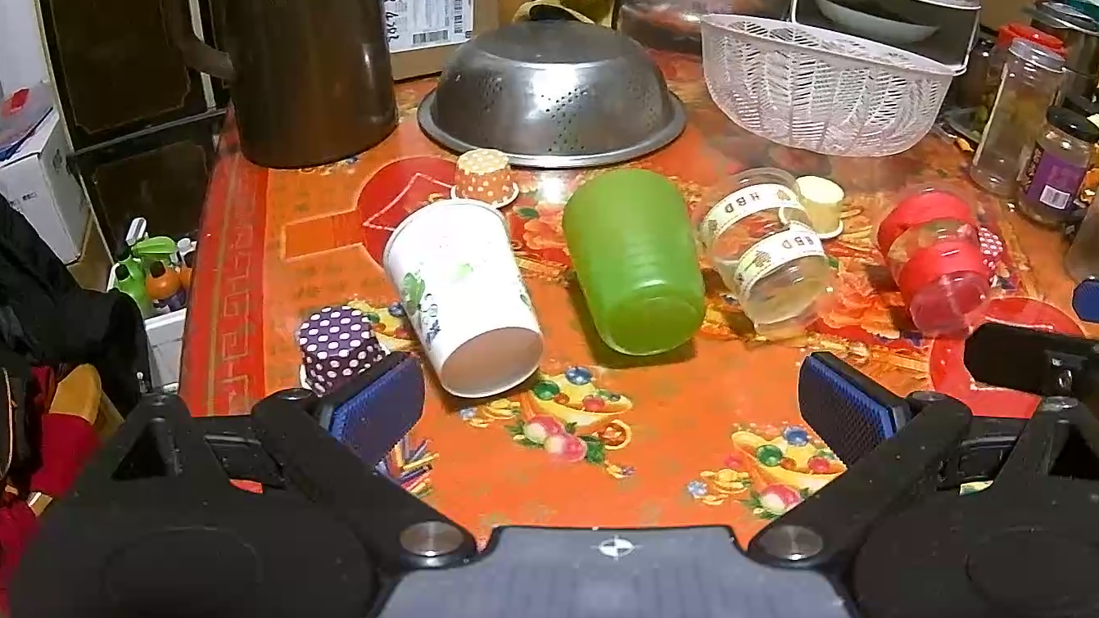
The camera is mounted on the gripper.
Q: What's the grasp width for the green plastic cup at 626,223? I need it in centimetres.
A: Something like 6.3 cm.
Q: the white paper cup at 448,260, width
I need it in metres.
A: I'd put it at 0.058 m.
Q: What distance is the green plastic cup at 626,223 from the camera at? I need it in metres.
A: 0.318 m or so.
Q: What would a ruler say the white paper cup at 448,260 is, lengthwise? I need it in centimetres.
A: around 10.0 cm
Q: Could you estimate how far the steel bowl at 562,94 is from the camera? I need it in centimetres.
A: The depth is 50.3 cm.
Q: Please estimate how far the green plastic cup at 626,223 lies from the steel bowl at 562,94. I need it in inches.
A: Roughly 8.6 in.
